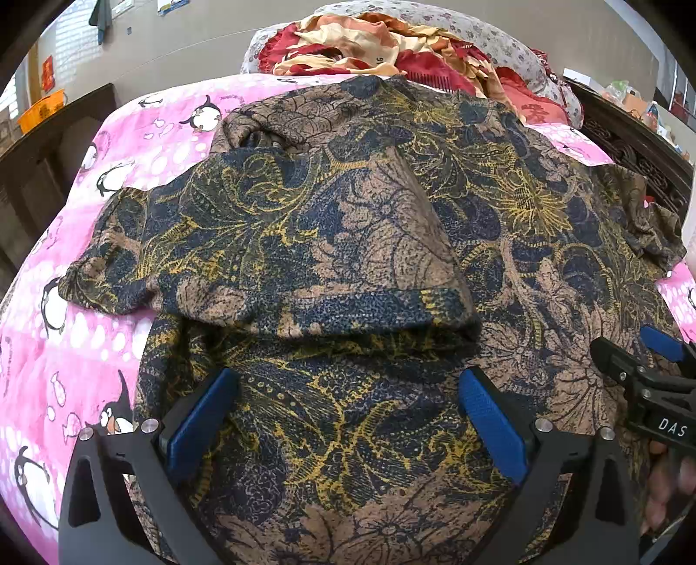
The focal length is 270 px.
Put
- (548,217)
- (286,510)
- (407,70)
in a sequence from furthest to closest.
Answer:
(407,70) → (548,217) → (286,510)

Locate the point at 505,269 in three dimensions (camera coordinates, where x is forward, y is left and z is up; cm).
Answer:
(13.6, -9.0, 1.1)

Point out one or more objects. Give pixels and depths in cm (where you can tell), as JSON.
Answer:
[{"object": "patterned shirt", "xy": [356, 243], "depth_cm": 10.7}, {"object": "pink penguin bedspread", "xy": [87, 330]}]

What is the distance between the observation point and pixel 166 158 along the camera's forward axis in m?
0.171

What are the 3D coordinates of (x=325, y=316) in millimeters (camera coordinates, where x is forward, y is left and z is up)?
(92, 8, -9)

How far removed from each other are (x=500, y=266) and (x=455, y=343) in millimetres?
64

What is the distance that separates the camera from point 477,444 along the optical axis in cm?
8.2

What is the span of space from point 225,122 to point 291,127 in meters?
0.054

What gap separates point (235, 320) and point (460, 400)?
3.65 inches

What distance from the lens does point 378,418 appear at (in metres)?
0.088

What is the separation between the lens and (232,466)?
7.4 centimetres

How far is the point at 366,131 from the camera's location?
5.40 inches

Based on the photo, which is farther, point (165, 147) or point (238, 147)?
point (165, 147)

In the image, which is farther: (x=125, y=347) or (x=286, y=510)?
(x=125, y=347)

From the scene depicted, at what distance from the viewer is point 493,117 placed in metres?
0.205

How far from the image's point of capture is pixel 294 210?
132 millimetres

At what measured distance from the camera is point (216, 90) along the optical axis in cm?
19.0

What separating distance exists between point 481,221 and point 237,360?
160mm
